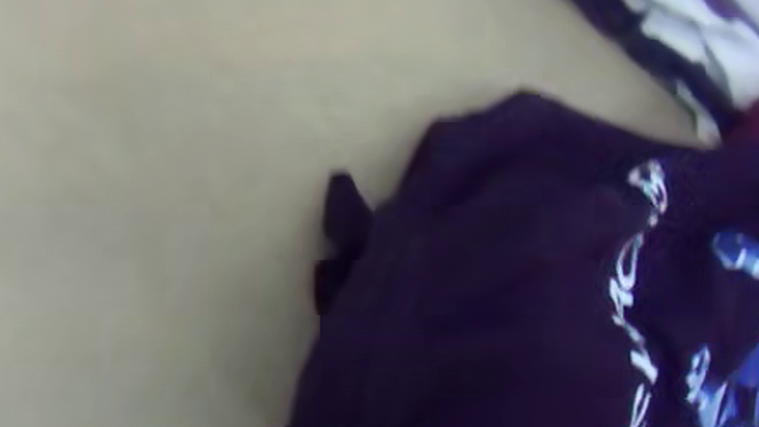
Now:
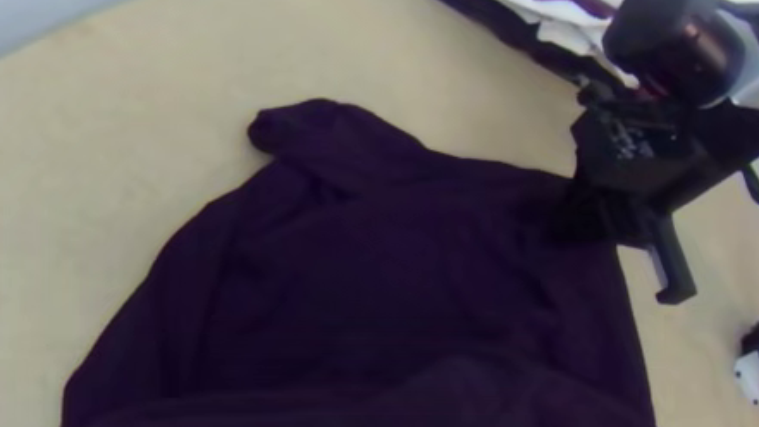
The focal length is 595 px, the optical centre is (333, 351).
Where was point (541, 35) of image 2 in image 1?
[646, 27]
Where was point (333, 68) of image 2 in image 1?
[380, 32]
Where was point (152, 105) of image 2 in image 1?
[115, 74]
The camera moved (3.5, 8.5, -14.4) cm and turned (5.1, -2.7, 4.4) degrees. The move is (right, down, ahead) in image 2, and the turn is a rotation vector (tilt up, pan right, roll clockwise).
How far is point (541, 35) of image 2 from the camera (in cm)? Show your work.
Match in image 1: (646, 27)
Lens distortion: too large to triangulate
Depth ~ 54.6 cm
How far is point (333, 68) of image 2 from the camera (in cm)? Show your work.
Match in image 1: (380, 32)
Lens distortion: too large to triangulate
Depth ~ 49.3 cm
